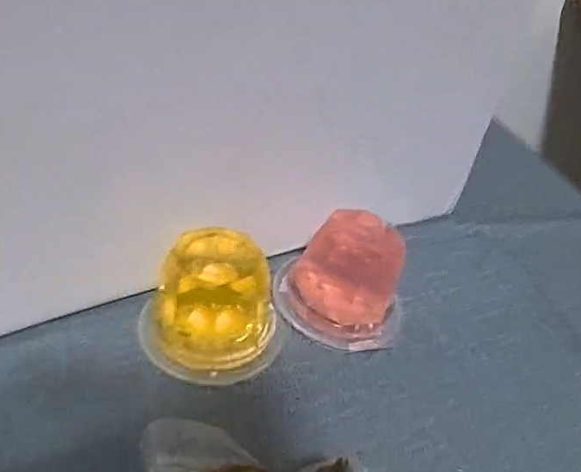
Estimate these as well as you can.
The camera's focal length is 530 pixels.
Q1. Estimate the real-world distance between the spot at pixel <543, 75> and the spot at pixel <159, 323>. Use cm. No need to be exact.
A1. 63 centimetres

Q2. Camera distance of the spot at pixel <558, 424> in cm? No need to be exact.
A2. 16 centimetres

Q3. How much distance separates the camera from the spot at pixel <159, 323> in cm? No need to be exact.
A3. 16 centimetres

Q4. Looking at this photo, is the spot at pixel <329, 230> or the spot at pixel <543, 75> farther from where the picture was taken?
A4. the spot at pixel <543, 75>

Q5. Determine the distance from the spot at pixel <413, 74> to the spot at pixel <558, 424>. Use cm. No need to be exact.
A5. 13 centimetres

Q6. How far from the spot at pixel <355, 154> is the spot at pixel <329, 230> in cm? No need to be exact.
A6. 3 centimetres

